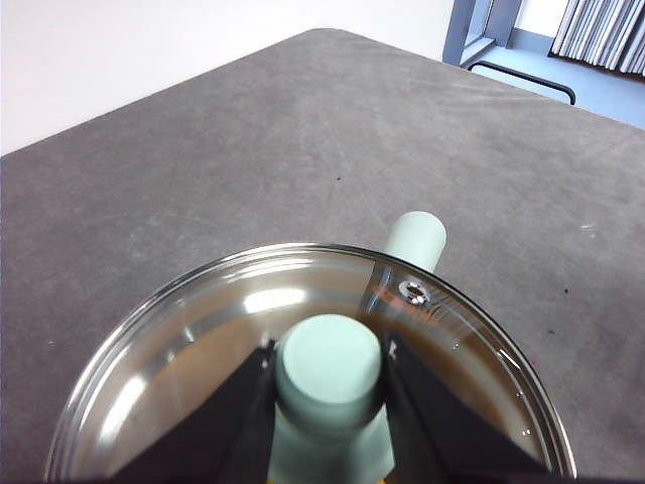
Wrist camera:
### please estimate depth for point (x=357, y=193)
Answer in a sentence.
Relative to the camera, point (x=357, y=193) sits at a depth of 0.478 m.

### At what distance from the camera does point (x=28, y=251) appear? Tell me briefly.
The scene depth at point (x=28, y=251) is 0.387 m.

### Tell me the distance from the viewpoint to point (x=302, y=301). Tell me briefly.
Point (x=302, y=301) has a depth from the camera of 0.187 m.

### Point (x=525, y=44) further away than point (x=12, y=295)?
yep

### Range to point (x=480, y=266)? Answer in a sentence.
From the look of it, point (x=480, y=266) is 0.412 m from the camera.

